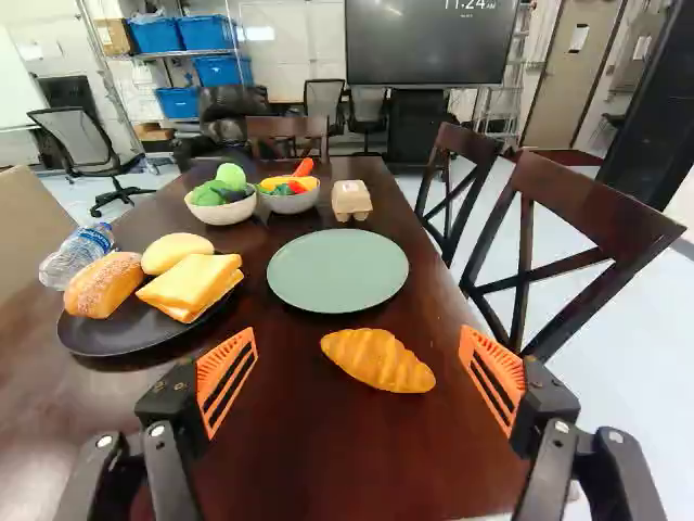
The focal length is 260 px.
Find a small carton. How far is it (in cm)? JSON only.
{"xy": [349, 201], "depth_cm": 61.2}
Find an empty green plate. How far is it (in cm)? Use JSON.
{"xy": [338, 283], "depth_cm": 44.7}
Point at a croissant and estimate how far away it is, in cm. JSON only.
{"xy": [378, 360], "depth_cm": 28.6}
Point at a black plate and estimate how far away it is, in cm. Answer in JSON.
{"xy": [93, 340], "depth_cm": 35.2}
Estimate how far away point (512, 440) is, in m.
0.120
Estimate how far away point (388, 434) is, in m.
0.262
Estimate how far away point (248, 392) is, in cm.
30.0
